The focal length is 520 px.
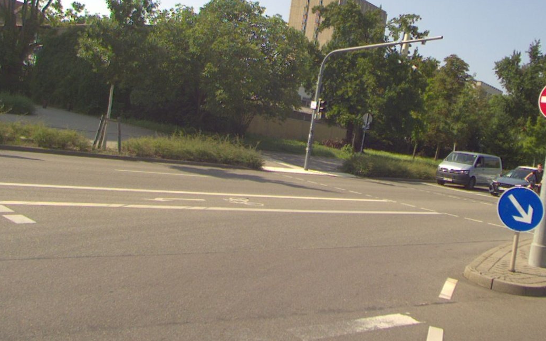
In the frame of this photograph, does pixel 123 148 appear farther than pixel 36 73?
No

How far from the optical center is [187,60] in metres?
25.6

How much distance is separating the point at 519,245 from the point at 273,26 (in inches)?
747

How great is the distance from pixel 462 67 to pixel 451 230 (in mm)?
46564

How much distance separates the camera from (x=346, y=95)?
3687 cm

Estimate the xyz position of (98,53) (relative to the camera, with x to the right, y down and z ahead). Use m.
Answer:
(-5.65, -3.67, 16.86)

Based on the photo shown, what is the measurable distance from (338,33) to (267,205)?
3034 centimetres

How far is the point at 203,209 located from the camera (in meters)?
9.43

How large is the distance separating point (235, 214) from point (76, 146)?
9.64 meters

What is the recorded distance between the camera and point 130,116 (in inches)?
1406

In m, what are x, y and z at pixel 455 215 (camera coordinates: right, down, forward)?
(5.02, 1.19, 14.26)

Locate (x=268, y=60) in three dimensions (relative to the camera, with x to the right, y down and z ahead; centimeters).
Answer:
(-20, -528, 2561)

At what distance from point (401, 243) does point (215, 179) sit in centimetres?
726

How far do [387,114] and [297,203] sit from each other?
25.8 metres

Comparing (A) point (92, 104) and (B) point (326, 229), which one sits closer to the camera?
(B) point (326, 229)

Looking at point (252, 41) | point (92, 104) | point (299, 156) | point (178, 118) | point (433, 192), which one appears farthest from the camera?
point (178, 118)

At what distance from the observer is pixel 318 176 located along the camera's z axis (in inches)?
859

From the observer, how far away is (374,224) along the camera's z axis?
34.7 feet

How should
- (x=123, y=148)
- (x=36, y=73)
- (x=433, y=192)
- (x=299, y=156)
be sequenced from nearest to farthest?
(x=123, y=148) < (x=433, y=192) < (x=299, y=156) < (x=36, y=73)

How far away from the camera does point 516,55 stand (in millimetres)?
70798

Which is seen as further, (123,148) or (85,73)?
(85,73)

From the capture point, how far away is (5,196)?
811 cm

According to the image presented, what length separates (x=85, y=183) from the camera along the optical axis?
10.7 m
